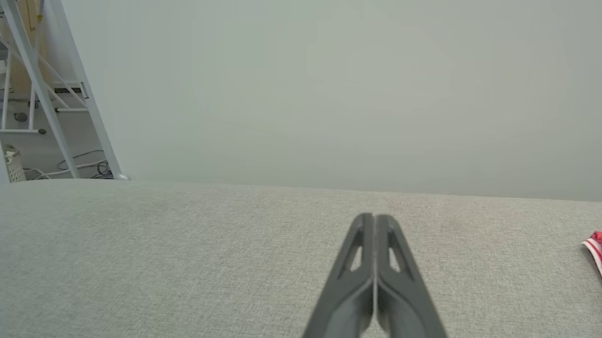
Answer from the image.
In the real scene, the point at (38, 31) and the point at (233, 88) are separated by 109 in, point to point.
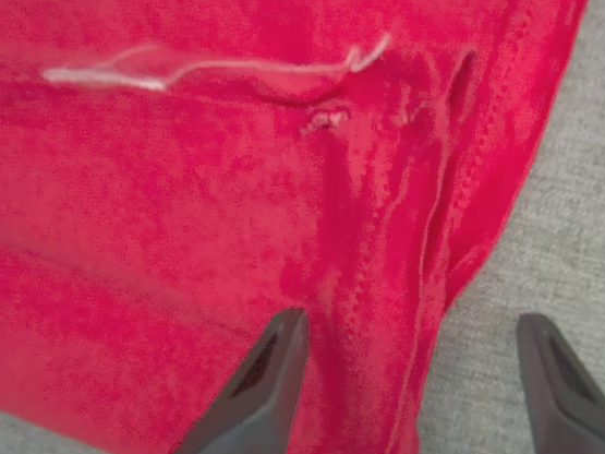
In the real scene, the point at (578, 372) and the point at (48, 291) are separated by 4 in, point to point.
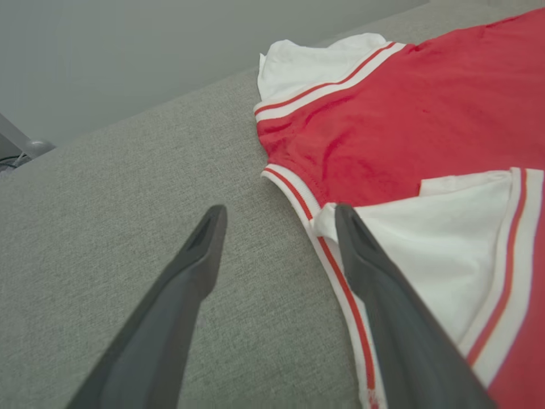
In the real scene, the point at (177, 46) and the point at (401, 195) are separated by 18 in, point to point.
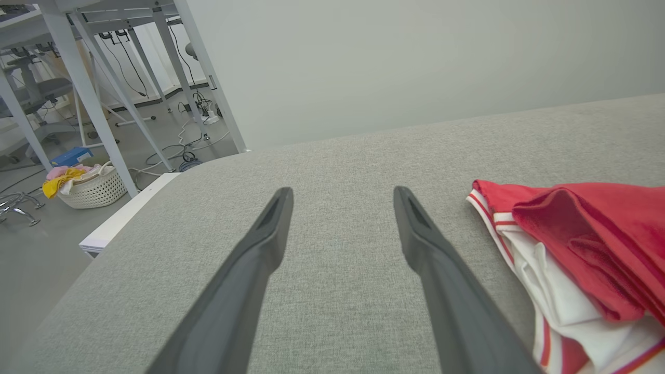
In the real scene, the point at (188, 131) and the point at (384, 352) are separated by 78 in, point to point.
